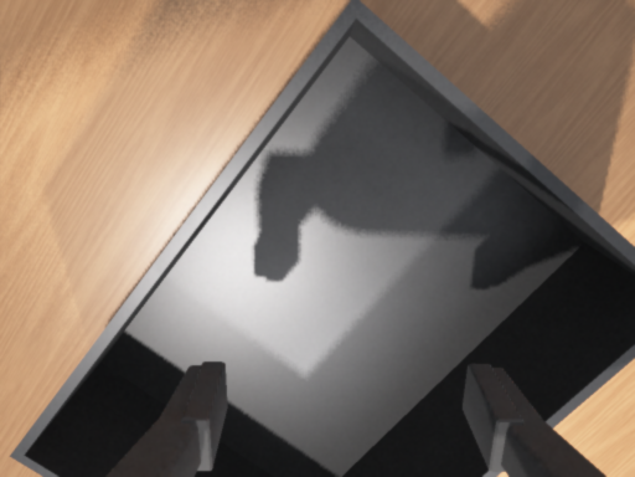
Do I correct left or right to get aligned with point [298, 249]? Left.
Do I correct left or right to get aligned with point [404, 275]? Right.
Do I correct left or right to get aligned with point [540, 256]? Right.
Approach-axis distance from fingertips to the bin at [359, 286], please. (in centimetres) ~4.9 centimetres.
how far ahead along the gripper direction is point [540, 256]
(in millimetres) ~47 millimetres.
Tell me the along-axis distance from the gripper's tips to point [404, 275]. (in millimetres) ~49 millimetres.
